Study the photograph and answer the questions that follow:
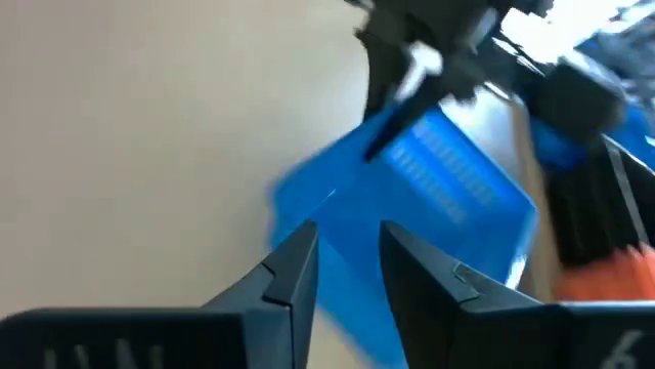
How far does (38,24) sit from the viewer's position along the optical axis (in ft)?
0.65

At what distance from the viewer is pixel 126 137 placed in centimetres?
19.9

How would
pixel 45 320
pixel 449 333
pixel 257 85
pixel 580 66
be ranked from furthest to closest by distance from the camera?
pixel 257 85
pixel 580 66
pixel 449 333
pixel 45 320

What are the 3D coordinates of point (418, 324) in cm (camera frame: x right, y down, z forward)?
(2.1, 3.3, 7.8)

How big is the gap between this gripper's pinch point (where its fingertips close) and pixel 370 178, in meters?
0.16

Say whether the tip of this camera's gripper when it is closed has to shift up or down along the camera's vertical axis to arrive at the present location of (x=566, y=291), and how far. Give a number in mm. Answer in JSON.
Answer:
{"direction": "down", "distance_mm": 67}

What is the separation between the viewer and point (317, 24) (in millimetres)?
317

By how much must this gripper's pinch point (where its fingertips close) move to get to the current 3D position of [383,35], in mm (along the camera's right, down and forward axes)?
(18, -99, 69)

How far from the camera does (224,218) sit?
0.21 meters

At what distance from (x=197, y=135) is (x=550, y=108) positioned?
20.1cm

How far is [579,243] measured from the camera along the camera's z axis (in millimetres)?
292

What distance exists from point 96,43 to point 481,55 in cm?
23.1

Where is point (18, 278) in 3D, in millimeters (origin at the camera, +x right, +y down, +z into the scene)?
(-144, 43, 154)

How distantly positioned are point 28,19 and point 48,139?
0.259 feet

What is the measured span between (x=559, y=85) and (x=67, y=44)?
27.1 cm

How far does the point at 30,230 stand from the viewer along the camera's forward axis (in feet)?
0.53

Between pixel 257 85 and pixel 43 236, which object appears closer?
pixel 43 236

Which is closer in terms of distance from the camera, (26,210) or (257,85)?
(26,210)

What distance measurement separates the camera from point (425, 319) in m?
0.07

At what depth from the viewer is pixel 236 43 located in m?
0.26

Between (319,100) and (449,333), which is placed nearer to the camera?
(449,333)

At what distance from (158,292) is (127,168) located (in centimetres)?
7.3

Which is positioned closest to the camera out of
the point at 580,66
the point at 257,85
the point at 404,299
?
the point at 404,299

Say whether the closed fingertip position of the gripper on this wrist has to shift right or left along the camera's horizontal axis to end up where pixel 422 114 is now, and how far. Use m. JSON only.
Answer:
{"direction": "right", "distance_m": 0.042}

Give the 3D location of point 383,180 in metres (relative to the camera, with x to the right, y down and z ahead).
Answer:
(0.044, -0.004, 0.273)

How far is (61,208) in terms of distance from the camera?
171 mm

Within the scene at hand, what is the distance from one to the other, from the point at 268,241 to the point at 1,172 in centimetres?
14.1
